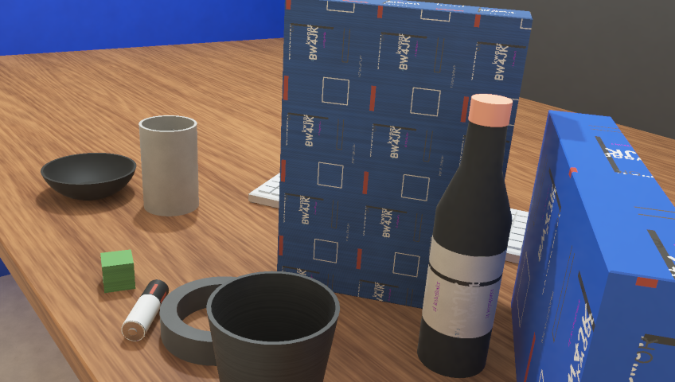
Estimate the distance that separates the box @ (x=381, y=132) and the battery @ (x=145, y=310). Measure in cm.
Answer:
~26.2cm.
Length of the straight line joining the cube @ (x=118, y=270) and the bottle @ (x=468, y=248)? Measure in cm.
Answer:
~33.8cm.
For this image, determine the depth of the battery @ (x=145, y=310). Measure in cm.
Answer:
~55.6cm.
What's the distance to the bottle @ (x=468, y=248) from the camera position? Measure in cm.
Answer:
~48.3cm.
